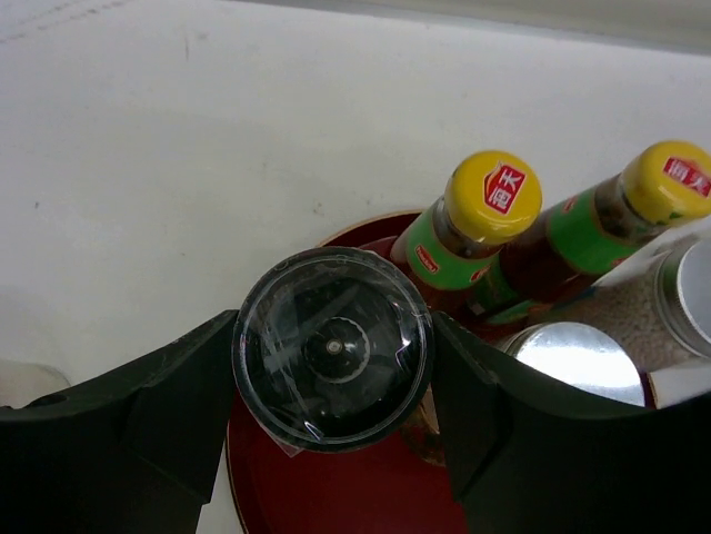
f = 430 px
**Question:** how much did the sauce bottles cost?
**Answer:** can't tell from the photo

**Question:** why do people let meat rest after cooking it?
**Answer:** resting helps the meat hold onto its juices when you cut it.

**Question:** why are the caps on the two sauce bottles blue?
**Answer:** they're actually yellow

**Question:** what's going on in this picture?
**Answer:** a black gripper is holding a round container with a clear top over a red tray, next to sauce bottles and jars with silvery lids on a white surface.

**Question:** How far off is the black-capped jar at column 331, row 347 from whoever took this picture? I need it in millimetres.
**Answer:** about 131 mm

